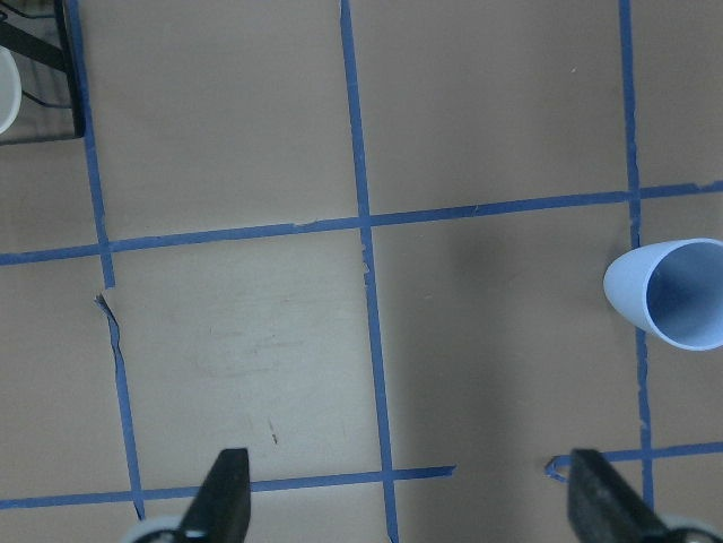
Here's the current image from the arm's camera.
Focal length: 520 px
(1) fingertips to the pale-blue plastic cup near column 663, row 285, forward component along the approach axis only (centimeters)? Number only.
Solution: 30.2
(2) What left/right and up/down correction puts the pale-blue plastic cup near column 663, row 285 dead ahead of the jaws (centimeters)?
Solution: right: 25.1, up: 1.5
